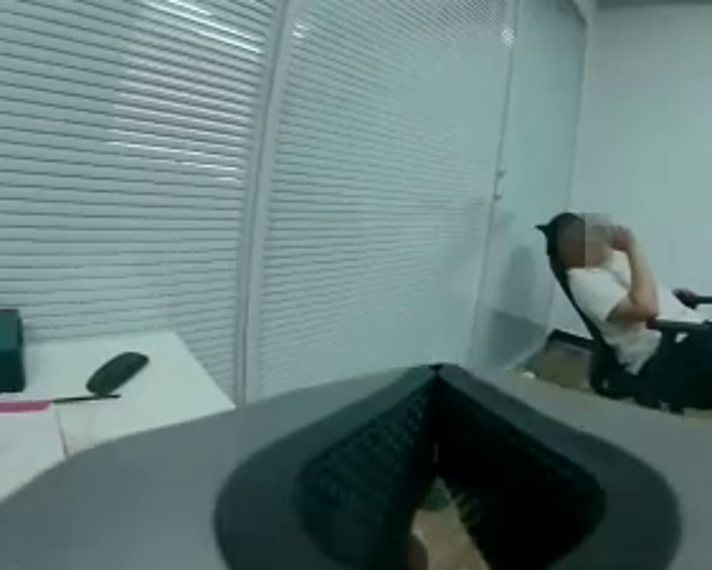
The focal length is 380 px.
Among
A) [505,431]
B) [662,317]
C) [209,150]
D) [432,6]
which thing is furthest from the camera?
[662,317]

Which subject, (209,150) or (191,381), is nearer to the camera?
(191,381)

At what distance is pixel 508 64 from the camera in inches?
50.66

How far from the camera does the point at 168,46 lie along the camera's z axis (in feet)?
1.900

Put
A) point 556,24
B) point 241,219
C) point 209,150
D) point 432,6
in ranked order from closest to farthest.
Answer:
1. point 209,150
2. point 241,219
3. point 432,6
4. point 556,24

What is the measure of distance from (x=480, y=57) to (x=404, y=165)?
56.4 cm

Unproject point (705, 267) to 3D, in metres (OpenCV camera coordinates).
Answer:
(2.014, 0.021, 1.684)

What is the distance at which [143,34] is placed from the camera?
545 mm

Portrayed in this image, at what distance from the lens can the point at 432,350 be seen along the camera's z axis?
4.770 ft

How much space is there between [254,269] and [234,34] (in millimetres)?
491

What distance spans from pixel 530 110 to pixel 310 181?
1253mm

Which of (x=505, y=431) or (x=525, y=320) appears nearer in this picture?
(x=505, y=431)

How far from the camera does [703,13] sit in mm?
1330

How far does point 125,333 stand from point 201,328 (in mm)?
155

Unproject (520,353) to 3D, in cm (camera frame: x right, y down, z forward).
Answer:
(95.8, 44.4, 218.4)

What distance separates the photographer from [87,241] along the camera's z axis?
2.038ft

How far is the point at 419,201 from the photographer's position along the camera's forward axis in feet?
3.811

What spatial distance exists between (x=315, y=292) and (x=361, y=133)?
0.425 m

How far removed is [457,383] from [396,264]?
107.7 cm

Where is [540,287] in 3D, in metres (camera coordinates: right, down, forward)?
(1.099, 0.054, 2.147)

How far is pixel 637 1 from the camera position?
1.602m

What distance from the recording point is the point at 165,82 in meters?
0.604

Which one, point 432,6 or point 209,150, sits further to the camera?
point 432,6
